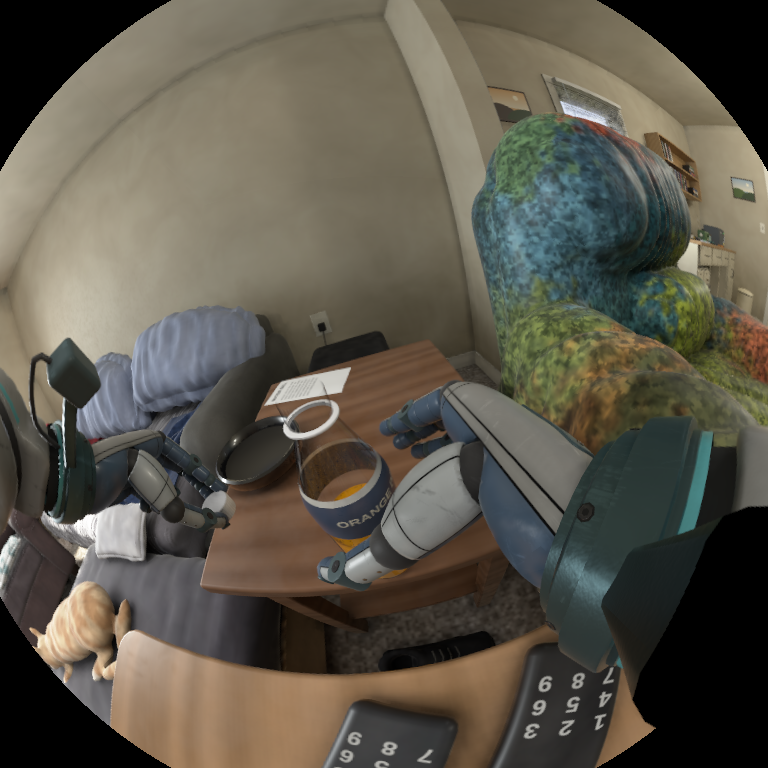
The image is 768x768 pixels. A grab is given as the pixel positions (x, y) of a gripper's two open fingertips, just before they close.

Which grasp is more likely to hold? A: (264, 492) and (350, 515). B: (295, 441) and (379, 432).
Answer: B

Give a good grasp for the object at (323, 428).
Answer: [[289, 473], [368, 433]]

